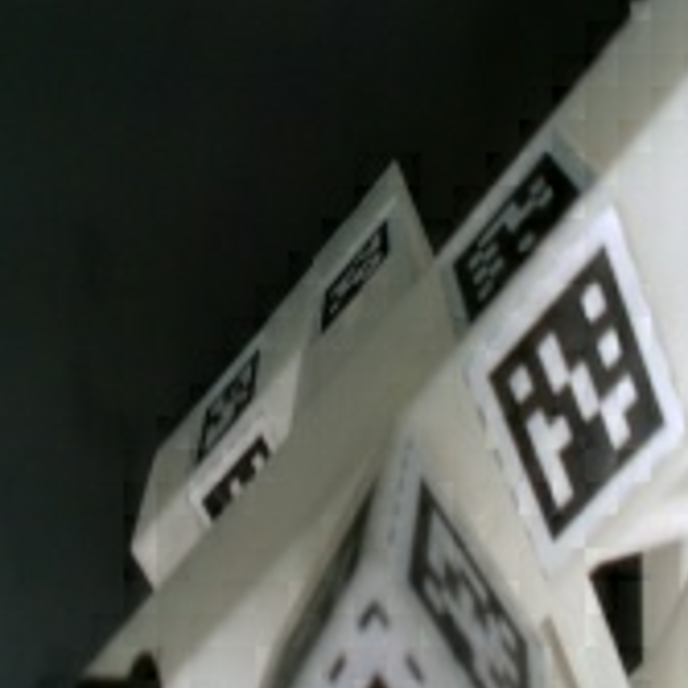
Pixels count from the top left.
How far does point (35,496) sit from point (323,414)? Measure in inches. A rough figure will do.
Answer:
5 inches.
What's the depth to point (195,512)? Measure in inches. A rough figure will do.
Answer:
7 inches.
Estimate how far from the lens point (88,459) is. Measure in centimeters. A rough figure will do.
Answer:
21 centimeters.
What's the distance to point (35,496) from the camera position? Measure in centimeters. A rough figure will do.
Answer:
21 centimeters.
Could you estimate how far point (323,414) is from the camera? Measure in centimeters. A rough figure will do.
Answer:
12 centimeters.
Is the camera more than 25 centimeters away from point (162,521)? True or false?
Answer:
False.
